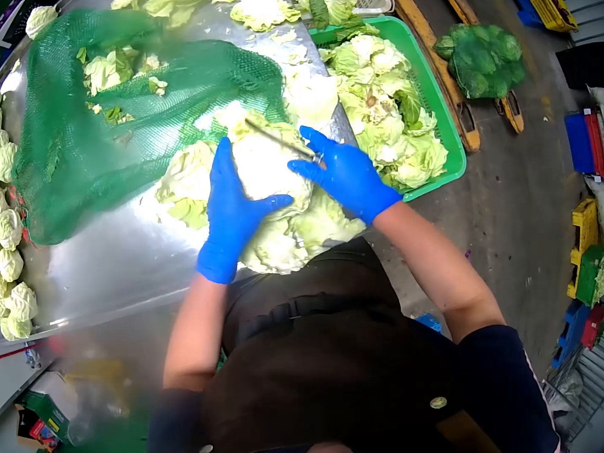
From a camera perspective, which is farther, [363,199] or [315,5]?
[315,5]

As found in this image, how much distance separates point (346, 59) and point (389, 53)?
13.9 cm

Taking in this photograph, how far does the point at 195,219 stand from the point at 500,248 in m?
1.873

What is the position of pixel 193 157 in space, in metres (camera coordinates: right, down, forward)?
(-0.178, -0.114, 0.390)

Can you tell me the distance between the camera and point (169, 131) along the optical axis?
457mm

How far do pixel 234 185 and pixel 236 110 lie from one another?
0.155 m

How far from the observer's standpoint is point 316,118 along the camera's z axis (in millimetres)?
467

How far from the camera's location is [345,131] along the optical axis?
1.586ft

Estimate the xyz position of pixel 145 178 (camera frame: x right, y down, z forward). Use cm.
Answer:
(-30.6, -9.4, 43.2)

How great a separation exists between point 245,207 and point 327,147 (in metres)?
0.138

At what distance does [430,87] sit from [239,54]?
0.646 m

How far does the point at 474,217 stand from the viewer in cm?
131.6

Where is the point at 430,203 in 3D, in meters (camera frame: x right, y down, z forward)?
(0.745, -0.134, 1.365)

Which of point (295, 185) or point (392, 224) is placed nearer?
point (392, 224)

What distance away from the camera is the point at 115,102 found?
1.372 feet

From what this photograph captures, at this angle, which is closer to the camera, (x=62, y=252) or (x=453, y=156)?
(x=62, y=252)

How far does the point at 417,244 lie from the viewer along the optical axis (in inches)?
12.18

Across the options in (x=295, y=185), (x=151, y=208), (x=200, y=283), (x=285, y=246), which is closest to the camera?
(x=200, y=283)

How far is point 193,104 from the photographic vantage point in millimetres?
445

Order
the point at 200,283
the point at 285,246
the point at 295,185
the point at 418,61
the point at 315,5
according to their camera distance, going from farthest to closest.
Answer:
the point at 418,61, the point at 315,5, the point at 285,246, the point at 295,185, the point at 200,283

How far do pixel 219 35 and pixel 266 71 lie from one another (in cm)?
18.7

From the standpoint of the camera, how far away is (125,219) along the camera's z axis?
0.475m

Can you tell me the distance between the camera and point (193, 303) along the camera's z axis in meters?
0.298
